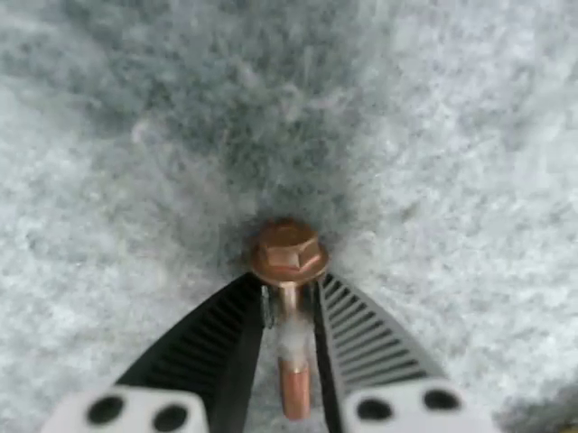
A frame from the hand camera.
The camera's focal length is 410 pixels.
At what distance from the camera does the copper bolt seen at (289, 253) appear? Roughly is fine. -> Depth: 102 mm.
Is the gap between the camera and the surface at (32, 214) smaller than 200 mm? Answer yes or no. -> Yes.
From this vantage point, how far off is the surface at (268, 224)? Roughly is fine. -> Depth: 105 mm.
What's the range from the camera to the surface at (383, 393)? Roughly is fine. -> The camera is 76 mm from the surface at (383, 393).
how far past the surface at (83, 46) is the surface at (116, 358), depth-wise
Roughly is fine. -> I'd say 31 mm.
How far into the scene is the surface at (259, 175), counting from the camera? Roughly is fine. -> Its depth is about 99 mm.
Distance, the copper bolt seen at (289, 253) to the surface at (116, 358)? Roughly is fine. -> I get 58 mm.
